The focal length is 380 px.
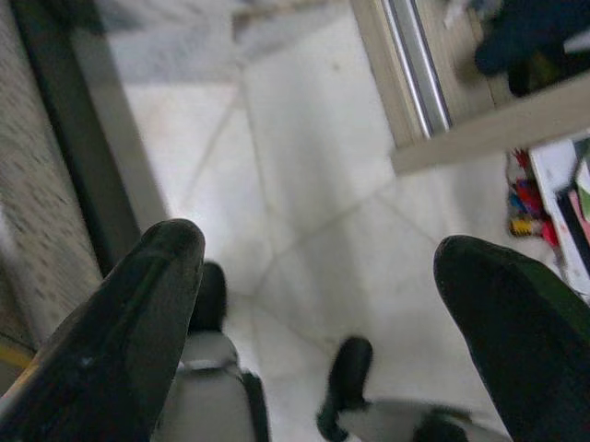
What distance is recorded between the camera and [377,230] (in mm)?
664

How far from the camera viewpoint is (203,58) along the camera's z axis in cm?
62.5

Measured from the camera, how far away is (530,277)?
0.234 ft

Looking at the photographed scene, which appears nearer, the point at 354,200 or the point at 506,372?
the point at 506,372

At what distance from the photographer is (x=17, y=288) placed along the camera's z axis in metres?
0.30

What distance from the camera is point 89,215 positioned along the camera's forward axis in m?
0.47

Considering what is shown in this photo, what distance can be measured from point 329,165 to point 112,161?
35.9 centimetres

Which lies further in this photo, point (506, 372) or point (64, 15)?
point (64, 15)

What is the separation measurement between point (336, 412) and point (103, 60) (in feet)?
2.16

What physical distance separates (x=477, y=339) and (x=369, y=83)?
0.64 metres

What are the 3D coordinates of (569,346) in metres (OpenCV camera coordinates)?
(0.043, 0.019, 0.060)

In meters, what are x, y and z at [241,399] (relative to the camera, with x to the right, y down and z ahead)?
(-0.042, 0.122, 0.263)

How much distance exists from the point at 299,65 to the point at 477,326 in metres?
0.64

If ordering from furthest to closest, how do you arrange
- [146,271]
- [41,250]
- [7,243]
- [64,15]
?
[64,15] → [41,250] → [7,243] → [146,271]

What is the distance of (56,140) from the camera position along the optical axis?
1.493 ft

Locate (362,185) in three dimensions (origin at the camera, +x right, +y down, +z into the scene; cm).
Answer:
(11.0, -6.9, 66.0)

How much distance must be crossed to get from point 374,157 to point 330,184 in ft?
0.30

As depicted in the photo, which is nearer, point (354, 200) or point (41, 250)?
point (41, 250)

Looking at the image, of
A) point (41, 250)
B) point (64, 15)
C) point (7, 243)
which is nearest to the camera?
point (7, 243)

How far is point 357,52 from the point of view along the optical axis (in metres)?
0.65

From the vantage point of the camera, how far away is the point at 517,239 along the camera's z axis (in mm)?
699

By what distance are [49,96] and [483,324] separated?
0.57 m

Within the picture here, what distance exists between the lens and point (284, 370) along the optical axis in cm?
63.9
